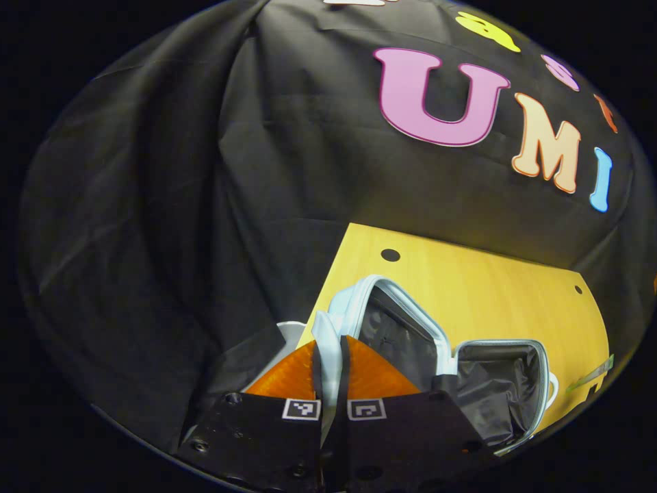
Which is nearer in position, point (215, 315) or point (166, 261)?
point (166, 261)

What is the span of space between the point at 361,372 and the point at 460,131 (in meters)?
0.573

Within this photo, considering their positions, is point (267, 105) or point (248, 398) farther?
point (267, 105)

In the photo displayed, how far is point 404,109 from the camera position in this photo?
40.0cm

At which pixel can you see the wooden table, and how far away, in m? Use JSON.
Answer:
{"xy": [486, 281], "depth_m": 0.494}

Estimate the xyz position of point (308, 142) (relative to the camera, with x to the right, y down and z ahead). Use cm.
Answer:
(-5.7, -32.2, 53.7)

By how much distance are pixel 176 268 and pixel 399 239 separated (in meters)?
0.649

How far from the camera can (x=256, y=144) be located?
540 mm

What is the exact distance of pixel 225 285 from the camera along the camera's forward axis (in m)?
0.710

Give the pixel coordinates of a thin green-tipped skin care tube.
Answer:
(589,378)

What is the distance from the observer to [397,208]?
611mm

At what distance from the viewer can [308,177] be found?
2.018 feet

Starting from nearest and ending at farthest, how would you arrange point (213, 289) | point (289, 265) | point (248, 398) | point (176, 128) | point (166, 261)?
point (248, 398) < point (176, 128) < point (166, 261) < point (213, 289) < point (289, 265)

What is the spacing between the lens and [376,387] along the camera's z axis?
0.078 meters

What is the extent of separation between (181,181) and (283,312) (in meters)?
0.838

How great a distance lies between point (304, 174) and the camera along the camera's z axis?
0.611m

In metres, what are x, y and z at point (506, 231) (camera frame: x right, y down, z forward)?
(0.560, -0.060, 0.526)

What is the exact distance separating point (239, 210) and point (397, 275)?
53.4 cm

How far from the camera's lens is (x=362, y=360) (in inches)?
4.10
